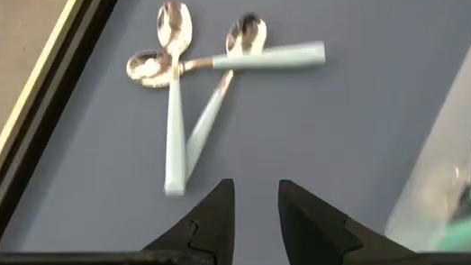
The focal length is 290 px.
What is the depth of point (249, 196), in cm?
23.2
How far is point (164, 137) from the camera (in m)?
0.24
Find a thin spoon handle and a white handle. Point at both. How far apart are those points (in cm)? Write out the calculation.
Thin spoon handle: at (202, 130), depth ≈ 23.3 cm
White handle: at (299, 55), depth ≈ 22.7 cm
Offset across the image ≈ 9.6 cm
Depth offset = 23.3 - 22.7 = 0.6 cm
Straight-line distance = √(offset across the image² + depth offset²) = √(9.6² + 0.6²) = 9.6 cm
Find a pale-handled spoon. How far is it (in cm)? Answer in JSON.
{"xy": [149, 71], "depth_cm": 24.1}
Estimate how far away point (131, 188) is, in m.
0.24
